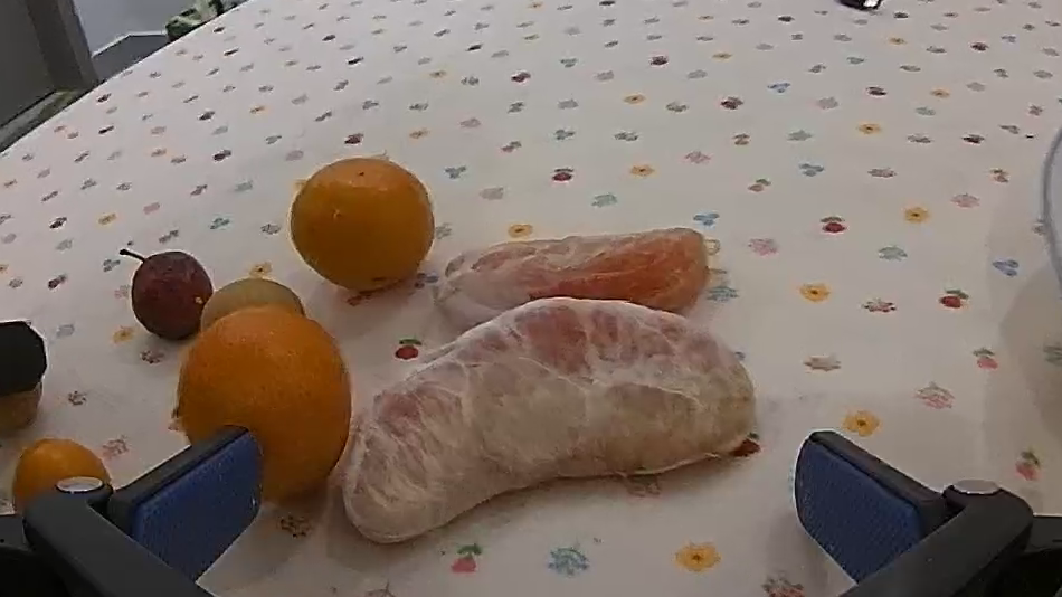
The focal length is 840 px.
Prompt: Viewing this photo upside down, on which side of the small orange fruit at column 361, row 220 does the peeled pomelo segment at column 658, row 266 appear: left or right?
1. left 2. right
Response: 1.

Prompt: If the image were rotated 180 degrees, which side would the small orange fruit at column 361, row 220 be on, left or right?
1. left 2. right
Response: 2.

